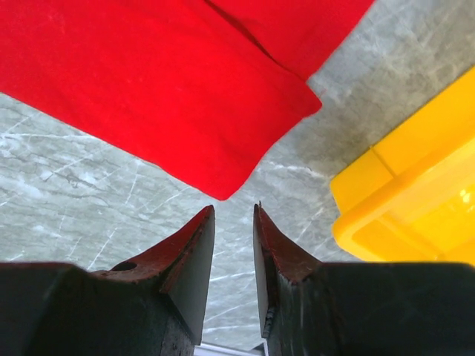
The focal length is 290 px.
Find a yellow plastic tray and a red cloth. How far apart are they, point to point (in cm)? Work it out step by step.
Yellow plastic tray: at (404, 196), depth ~ 18.9 cm
Red cloth: at (191, 84), depth ~ 18.7 cm
Difference across the image ~ 15.6 cm
Depth difference = 18.9 - 18.7 = 0.2 cm
Total distance = sqrt(difference across the image**2 + depth difference**2) = sqrt(15.6**2 + 0.2**2) = 15.6 cm
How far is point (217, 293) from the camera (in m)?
0.358
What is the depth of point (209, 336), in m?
0.436
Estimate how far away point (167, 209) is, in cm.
25.8
